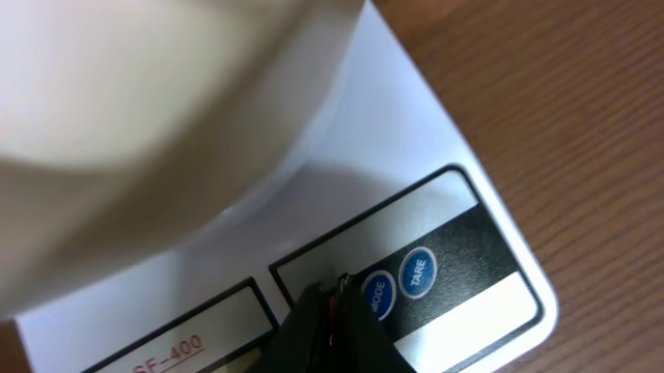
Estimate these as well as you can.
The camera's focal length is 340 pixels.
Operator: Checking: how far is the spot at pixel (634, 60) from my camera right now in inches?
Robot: 5.1 in.
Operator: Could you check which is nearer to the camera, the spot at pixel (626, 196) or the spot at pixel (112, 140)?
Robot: The spot at pixel (112, 140).
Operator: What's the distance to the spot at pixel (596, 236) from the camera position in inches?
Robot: 4.7 in.
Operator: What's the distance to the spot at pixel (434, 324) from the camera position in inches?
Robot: 4.0 in.
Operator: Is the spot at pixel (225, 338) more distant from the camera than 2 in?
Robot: Yes.
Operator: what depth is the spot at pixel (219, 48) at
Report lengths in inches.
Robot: 4.2 in.
